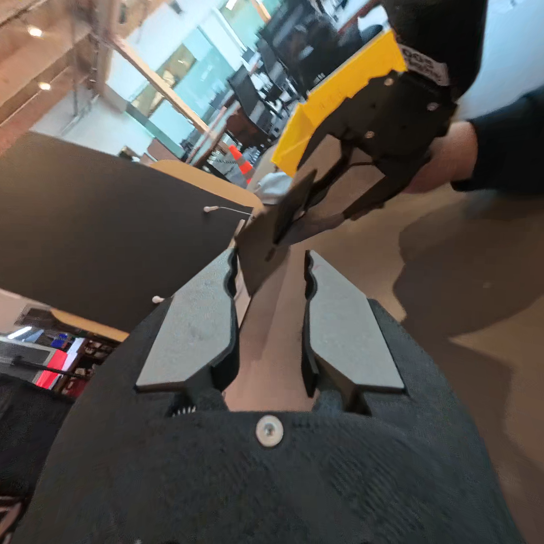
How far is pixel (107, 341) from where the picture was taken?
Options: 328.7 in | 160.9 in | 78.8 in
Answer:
78.8 in
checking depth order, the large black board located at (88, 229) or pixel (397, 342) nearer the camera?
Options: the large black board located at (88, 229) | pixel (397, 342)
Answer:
pixel (397, 342)
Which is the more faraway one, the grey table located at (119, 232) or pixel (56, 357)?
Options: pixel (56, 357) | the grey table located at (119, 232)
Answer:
pixel (56, 357)
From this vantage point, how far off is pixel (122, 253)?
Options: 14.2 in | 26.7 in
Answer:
14.2 in
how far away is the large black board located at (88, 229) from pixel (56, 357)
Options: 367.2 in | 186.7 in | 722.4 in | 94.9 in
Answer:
94.9 in
